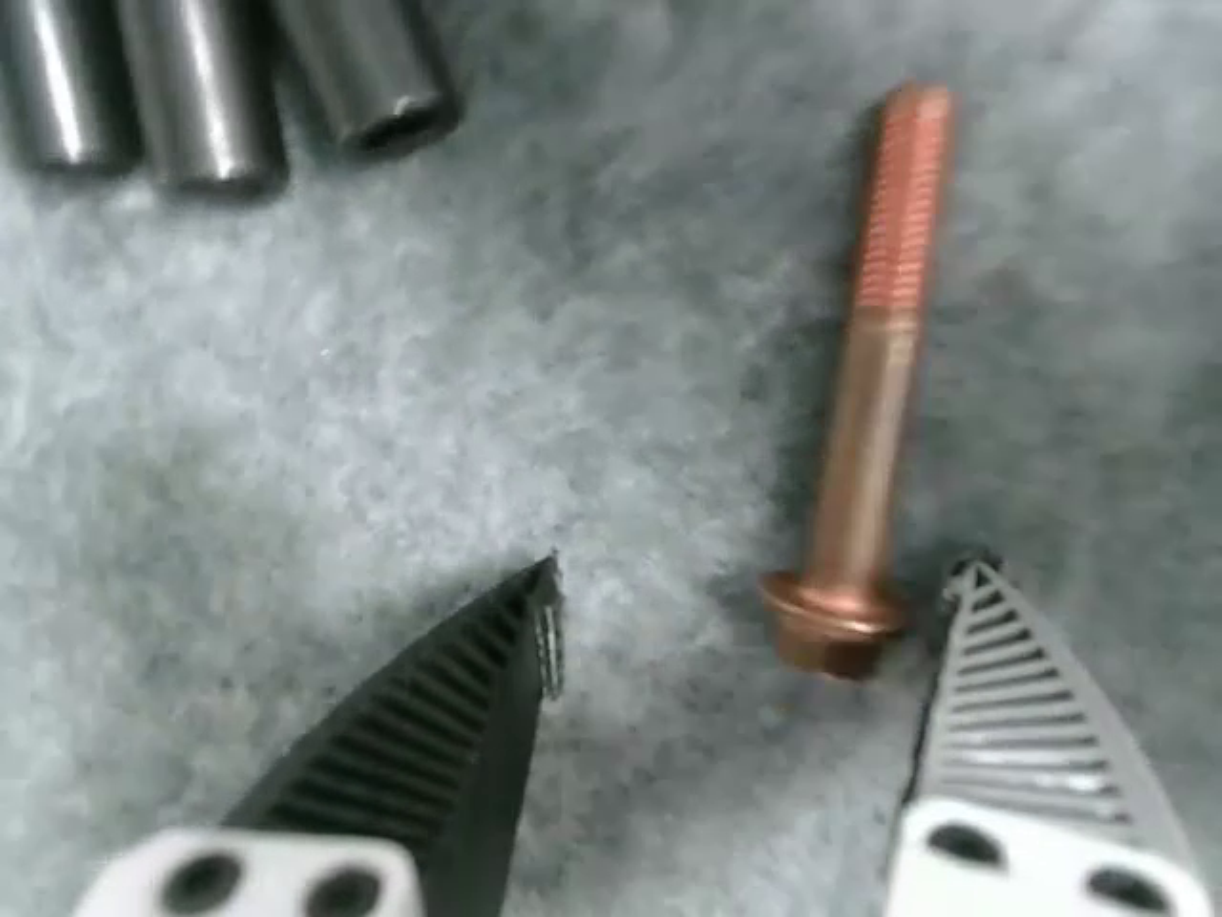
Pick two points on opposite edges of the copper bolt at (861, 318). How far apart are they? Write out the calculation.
Actual span ≈ 7.5 cm
Opposite edges: (825, 671), (883, 107)
Span in the image = √((883 - 825)² + (671 - 107)²) = 567 px
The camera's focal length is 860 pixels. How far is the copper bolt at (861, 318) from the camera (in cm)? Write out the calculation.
Distance from the camera = focal length × actual span / span in the image = 860 × 7.5 / 567 = 11.4 cm
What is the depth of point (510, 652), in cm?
11.1
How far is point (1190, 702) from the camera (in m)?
0.117
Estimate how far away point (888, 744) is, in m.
0.128
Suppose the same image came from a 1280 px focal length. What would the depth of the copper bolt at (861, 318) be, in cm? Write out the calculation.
Distance from the camera = focal length × actual span / span in the image = 1280 × 7.5 / 567 = 16.9 cm
